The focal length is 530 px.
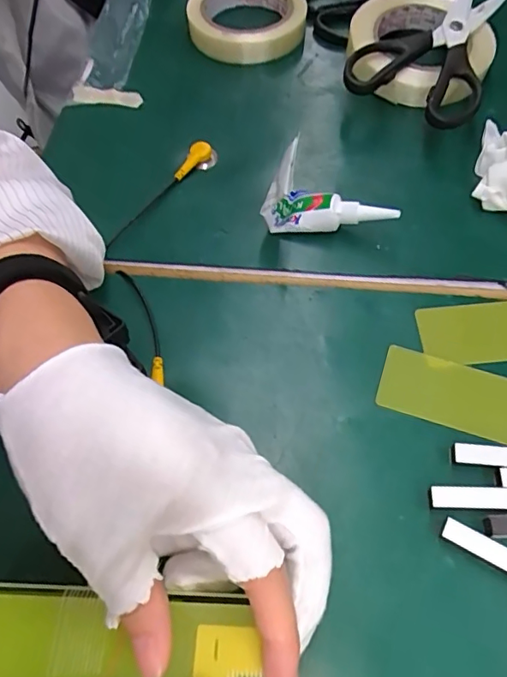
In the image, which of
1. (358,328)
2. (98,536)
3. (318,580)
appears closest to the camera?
(98,536)

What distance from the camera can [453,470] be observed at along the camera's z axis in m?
0.28

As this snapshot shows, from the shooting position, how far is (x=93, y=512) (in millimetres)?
179

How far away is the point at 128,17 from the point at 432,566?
0.54 meters

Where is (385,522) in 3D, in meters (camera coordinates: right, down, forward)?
(0.071, 0.098, 0.280)

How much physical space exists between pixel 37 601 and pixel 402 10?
0.54 metres

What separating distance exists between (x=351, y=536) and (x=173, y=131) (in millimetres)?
336

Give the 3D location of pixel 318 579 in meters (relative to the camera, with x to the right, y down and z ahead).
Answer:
(0.025, 0.092, 0.201)

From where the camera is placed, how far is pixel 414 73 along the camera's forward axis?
44.2cm

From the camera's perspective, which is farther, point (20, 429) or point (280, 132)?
point (280, 132)

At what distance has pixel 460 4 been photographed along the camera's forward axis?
49.0cm

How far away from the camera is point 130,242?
37.1 centimetres

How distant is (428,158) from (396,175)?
31 millimetres

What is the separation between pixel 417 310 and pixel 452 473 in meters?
0.10

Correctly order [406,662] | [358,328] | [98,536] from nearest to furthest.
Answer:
[98,536]
[406,662]
[358,328]

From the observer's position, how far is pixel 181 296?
347mm

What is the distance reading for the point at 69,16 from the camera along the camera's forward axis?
2.692ft

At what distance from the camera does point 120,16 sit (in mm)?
518

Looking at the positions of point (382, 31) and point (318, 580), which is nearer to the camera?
point (318, 580)

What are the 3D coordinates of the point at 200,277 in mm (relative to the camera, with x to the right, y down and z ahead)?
(-36, -42, 363)

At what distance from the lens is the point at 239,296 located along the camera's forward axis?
1.144 ft

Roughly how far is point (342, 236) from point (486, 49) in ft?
0.74

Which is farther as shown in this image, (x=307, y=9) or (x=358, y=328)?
(x=307, y=9)
